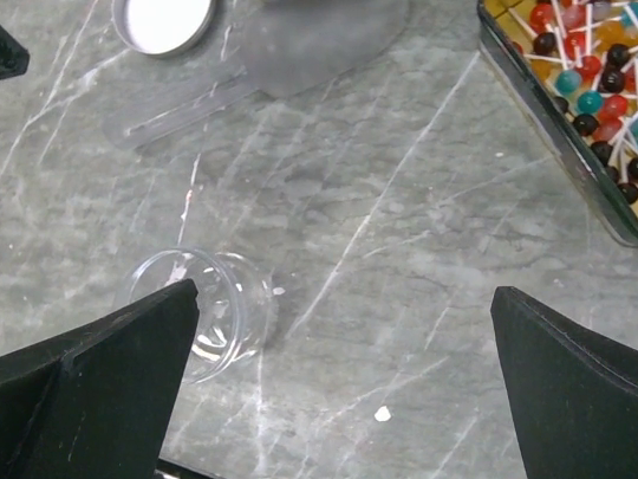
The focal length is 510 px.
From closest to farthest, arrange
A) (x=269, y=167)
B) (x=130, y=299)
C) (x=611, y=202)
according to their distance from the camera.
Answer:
(x=611, y=202), (x=269, y=167), (x=130, y=299)

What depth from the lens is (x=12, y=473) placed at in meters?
0.076

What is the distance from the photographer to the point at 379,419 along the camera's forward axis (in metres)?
0.328

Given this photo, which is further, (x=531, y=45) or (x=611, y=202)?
(x=531, y=45)

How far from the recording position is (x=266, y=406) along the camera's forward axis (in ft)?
1.157

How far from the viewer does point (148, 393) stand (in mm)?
121

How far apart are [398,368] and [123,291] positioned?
21.2cm

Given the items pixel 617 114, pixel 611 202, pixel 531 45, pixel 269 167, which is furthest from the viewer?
pixel 269 167

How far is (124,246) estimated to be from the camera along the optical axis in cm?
39.8

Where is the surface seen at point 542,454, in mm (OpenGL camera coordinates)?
(47, -45, -104)

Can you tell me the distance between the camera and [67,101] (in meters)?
0.425

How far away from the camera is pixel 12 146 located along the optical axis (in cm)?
43.9

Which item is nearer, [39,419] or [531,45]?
[39,419]

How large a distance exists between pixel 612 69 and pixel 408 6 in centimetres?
13.9

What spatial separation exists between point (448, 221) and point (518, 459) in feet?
0.493

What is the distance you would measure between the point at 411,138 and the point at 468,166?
0.042 m

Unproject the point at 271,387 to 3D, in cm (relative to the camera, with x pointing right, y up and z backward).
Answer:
(-3.2, -10.0, -35.3)

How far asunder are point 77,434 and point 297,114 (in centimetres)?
29.7

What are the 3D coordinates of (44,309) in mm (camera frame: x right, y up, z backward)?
(-212, -54, -415)

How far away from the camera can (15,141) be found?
438 millimetres

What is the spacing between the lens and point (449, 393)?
1.036 feet

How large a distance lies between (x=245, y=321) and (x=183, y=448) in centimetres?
10.1

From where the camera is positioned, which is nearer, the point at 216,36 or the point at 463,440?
the point at 463,440
